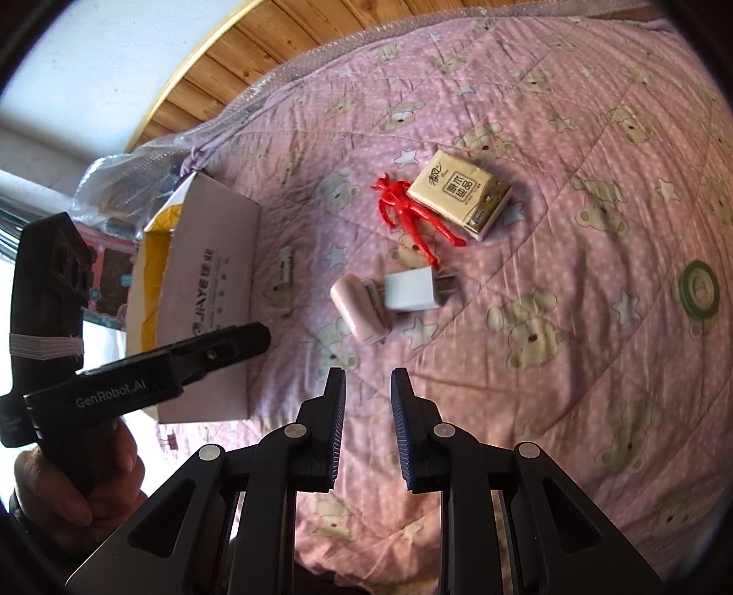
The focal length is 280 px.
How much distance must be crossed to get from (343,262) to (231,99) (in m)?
0.543

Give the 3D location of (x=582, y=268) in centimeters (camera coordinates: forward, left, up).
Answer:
(16.6, -16.6, 2.6)

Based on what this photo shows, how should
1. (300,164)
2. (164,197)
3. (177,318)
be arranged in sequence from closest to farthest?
1. (177,318)
2. (300,164)
3. (164,197)

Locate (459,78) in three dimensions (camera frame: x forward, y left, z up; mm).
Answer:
(256, -121, 283)

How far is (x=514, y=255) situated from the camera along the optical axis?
7.79 inches

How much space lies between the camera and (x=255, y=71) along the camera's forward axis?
0.404 meters

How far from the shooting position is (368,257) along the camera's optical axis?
26.9cm

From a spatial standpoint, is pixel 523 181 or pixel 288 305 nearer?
pixel 523 181

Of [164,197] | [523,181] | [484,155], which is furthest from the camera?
[164,197]

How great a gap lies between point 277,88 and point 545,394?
65.9 cm

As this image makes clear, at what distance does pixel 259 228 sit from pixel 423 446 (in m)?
0.376

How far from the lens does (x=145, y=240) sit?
397 millimetres

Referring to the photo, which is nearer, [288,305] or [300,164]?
[288,305]

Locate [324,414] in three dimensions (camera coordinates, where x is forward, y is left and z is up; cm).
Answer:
(8.7, 1.3, -3.6)

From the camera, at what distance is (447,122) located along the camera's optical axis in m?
0.253

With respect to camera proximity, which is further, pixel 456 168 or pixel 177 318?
pixel 177 318

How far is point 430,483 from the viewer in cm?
6.5

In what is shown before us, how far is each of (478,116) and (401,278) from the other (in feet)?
0.667

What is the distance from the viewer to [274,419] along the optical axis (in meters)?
0.287

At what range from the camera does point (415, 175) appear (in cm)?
26.1

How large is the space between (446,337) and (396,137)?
0.231 m

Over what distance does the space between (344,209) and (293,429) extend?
10.35 inches

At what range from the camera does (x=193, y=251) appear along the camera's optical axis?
0.281 metres
